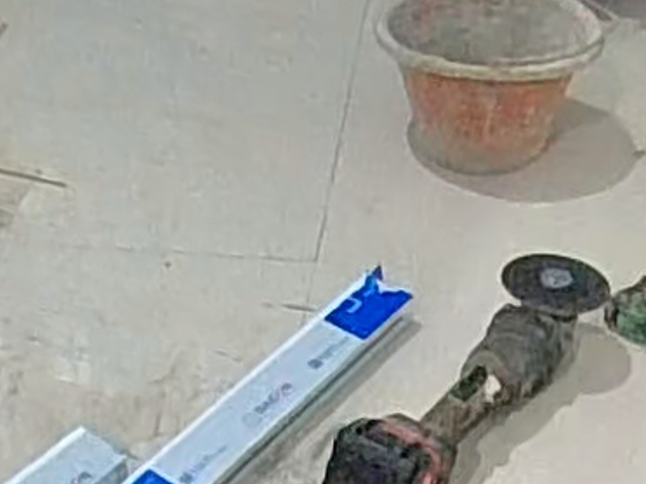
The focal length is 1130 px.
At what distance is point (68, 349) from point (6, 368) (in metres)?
0.064

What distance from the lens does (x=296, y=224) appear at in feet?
4.293

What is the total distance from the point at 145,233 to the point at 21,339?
0.726ft

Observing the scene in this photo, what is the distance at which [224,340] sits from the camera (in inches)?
45.70

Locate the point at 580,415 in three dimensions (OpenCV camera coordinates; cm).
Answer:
(24.3, 16.4, 105.9)

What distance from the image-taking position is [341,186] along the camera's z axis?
53.57 inches

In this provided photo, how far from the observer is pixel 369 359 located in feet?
3.600

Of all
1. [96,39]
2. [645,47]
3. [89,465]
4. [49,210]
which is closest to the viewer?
[89,465]

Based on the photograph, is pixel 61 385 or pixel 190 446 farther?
pixel 61 385

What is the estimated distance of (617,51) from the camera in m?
1.561

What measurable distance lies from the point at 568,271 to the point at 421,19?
45.9cm

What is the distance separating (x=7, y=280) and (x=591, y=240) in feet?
2.219

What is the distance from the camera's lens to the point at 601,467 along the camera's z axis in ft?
3.328

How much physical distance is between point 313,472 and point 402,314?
222 millimetres

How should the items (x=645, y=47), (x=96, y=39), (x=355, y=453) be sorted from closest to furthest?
(x=355, y=453)
(x=645, y=47)
(x=96, y=39)

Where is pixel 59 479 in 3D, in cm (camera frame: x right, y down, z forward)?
(-22.2, 20.0, 94.0)

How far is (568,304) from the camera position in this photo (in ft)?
3.444

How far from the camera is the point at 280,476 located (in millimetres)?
977

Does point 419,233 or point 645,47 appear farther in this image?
point 645,47

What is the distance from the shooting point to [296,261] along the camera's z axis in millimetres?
1255

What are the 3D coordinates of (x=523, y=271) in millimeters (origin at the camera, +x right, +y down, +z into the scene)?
(191, 28, 1078)

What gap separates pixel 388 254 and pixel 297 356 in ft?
1.000
